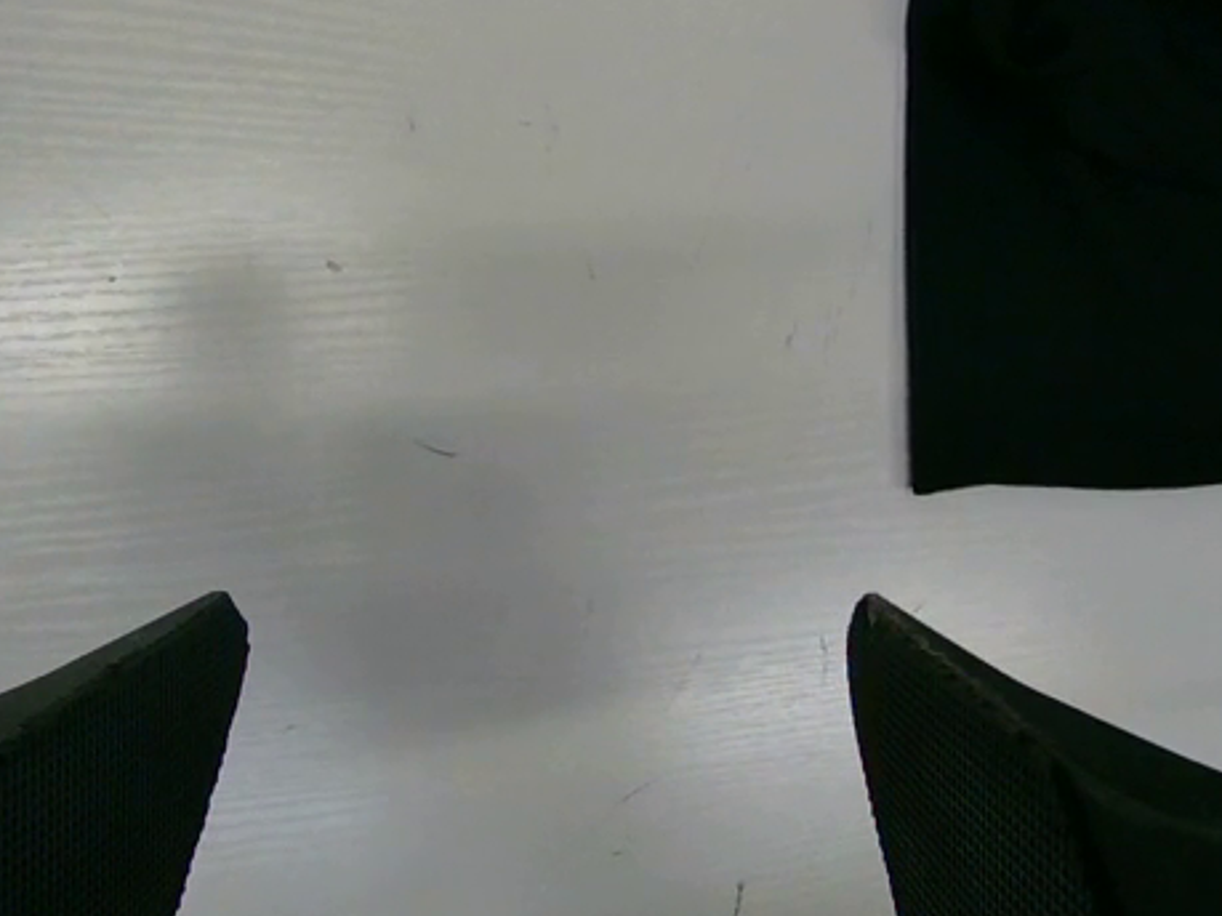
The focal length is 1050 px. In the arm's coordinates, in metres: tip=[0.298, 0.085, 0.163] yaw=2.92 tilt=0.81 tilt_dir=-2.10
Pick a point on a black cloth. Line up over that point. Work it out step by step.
Black cloth: at (1170, 59)
Going straight down, the gripper lands at: (394, 492)
Error right in the picture ≈ 0.259 m
Error up in the picture ≈ 0.139 m
Picture right, in the arm's axes = (cos(yaw), sin(yaw)) = (cos(2.92), sin(2.92)) = (-0.976, 0.220)
Picture up, in the arm's axes = (-sin(yaw), cos(yaw)) = (-0.220, -0.976)
Move = error right × picture right + error up × picture up = 0.259 × (-0.976, 0.220) + 0.139 × (-0.220, -0.976) = (-0.283, -0.079) m
Target = tip + move = (0.298, 0.085) + (-0.283, -0.079) = (0.015, 0.006) m
Length of the move = √((-0.283)² + (-0.079)²) = 0.294 m
Lined up before moving (within 0.02 m)? 0.294 ≥ 0.02, so no
